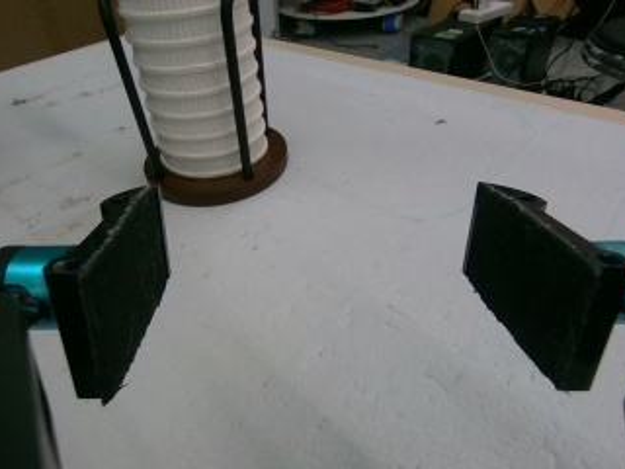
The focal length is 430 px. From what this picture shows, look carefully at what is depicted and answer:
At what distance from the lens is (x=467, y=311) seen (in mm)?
210

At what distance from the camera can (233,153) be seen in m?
0.280

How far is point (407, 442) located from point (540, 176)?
0.213 m

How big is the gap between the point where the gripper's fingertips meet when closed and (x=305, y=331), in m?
0.098

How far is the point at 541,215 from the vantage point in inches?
3.63

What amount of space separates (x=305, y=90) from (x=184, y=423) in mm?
345

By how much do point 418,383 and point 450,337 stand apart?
0.030 m

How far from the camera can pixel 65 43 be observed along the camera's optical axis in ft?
5.458

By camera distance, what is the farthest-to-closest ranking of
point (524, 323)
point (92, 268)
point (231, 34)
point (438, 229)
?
point (438, 229)
point (231, 34)
point (524, 323)
point (92, 268)

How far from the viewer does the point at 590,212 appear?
26.5 centimetres

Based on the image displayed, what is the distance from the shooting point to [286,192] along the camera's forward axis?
291mm

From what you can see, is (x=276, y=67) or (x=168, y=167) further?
(x=276, y=67)

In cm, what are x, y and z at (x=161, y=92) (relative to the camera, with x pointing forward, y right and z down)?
(24.9, -9.1, -8.5)

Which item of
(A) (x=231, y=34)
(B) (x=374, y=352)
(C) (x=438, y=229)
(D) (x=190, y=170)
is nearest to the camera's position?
(B) (x=374, y=352)

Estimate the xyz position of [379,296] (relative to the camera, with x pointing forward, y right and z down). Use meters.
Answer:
(0.219, 0.034, 0.031)

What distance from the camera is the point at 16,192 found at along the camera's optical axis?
1.000ft

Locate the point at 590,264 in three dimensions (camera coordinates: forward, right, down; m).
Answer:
(0.076, 0.047, 0.005)

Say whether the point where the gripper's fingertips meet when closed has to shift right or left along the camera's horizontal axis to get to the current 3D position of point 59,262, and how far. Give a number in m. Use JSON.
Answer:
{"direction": "left", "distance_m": 0.044}

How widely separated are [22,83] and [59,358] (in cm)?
45.8

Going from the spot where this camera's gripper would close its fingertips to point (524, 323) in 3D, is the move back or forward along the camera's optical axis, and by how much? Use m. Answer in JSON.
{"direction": "back", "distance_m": 0.019}

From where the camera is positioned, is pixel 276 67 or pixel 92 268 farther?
pixel 276 67

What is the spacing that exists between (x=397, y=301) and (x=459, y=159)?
14.9 cm

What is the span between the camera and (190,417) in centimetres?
17.1

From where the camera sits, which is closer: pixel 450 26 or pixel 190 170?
pixel 190 170

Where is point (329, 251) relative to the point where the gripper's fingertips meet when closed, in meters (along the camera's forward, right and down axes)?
(0.132, 0.008, 0.003)

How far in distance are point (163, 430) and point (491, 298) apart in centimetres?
13.5

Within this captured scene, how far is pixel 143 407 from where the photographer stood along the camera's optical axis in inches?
6.84
